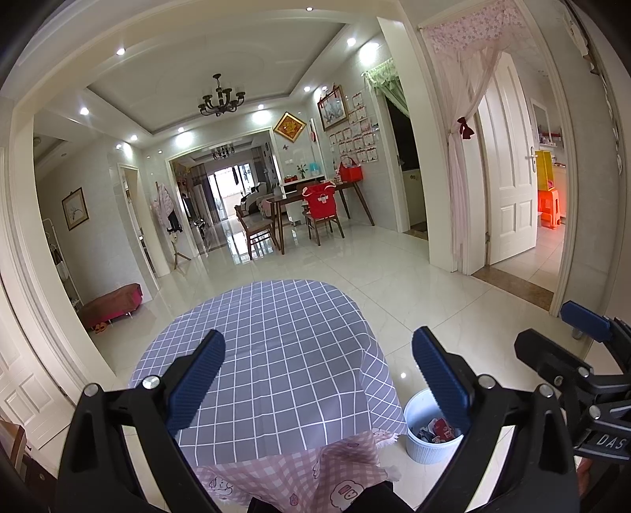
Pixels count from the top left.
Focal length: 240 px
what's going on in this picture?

a wide-angle view of a bright home with shiny tiled floors, showing a cloth-covered table up close, a dining area further back, and black gripper parts along the bottom.

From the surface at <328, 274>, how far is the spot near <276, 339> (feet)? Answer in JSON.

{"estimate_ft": 6.2}

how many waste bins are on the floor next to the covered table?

just one

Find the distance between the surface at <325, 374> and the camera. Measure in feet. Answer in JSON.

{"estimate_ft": 1.2}

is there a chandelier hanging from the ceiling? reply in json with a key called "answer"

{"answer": "yes"}

